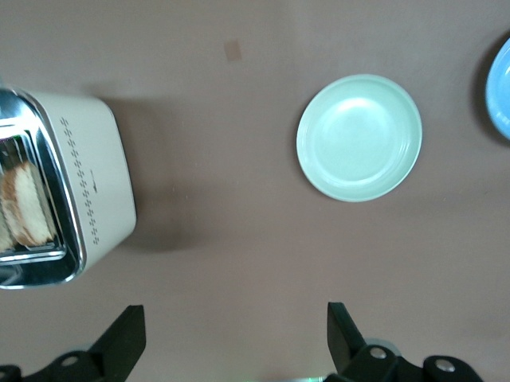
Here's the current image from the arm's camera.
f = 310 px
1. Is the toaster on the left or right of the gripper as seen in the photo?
left
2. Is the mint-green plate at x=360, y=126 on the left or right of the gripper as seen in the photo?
right
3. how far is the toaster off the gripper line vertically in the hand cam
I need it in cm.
up 2.1
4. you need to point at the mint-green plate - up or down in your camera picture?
up
